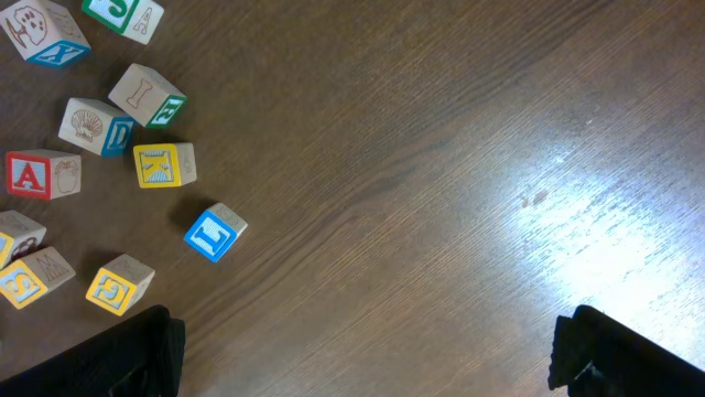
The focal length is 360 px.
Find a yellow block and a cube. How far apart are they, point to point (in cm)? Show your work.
Yellow block: at (111, 291), depth ≈ 27.2 cm
Cube: at (218, 226), depth ≈ 26.5 cm
Gap across the image ≈ 9.9 cm
Depth gap = 27.2 − 26.5 = 0.7 cm
Distance = √(gap across the image² + depth gap²) = √(9.9² + 0.7²) = 9.9 cm
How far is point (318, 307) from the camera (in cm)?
31.3
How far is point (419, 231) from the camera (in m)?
0.302
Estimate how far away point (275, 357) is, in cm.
32.1
